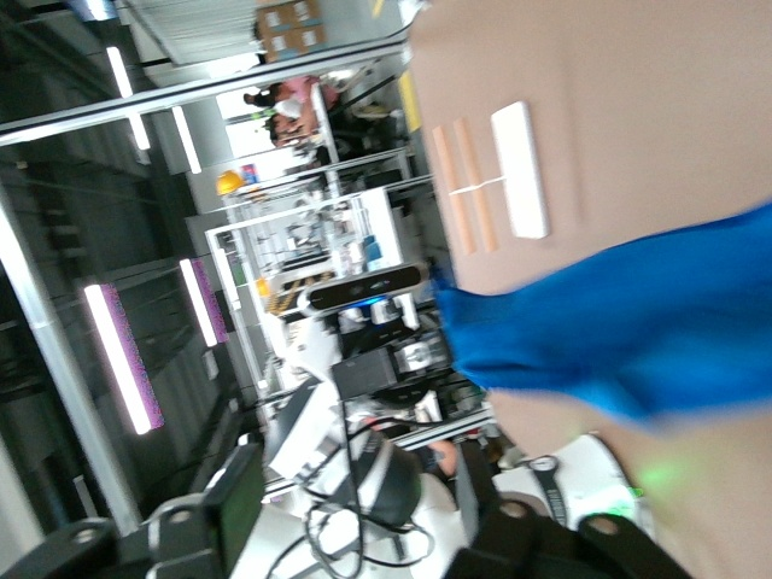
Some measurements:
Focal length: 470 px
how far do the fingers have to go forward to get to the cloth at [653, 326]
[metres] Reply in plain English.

About 0.063 meters along the axis.

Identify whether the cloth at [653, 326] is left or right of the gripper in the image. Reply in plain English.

Right for the cloth at [653, 326].

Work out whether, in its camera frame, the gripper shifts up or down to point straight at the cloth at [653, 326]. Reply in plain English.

Move up in the image.

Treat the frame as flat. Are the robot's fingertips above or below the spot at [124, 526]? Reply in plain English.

The robot's fingertips appear above the spot at [124, 526] in the frame.

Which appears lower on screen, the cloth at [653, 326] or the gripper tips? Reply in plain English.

In the photo, the gripper tips appear lower than the cloth at [653, 326].

